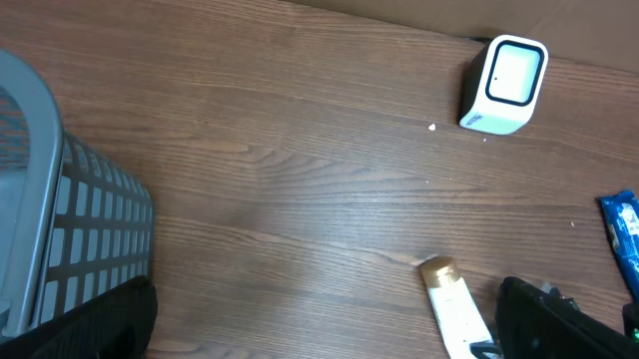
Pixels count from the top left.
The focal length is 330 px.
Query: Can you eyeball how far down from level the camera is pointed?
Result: 79 degrees
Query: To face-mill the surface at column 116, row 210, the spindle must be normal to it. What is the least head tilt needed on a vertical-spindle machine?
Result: 84 degrees
